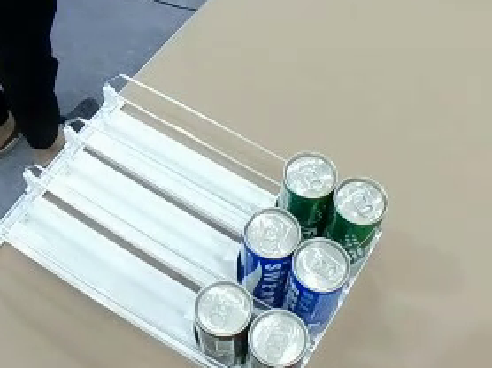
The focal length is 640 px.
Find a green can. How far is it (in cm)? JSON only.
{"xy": [310, 174], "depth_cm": 59.5}
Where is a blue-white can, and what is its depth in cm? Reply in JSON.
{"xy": [271, 236], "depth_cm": 56.1}
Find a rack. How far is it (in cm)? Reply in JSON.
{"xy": [133, 216], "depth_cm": 71.2}
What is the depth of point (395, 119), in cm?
80.7
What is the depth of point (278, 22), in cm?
87.0
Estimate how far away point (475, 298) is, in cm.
70.3
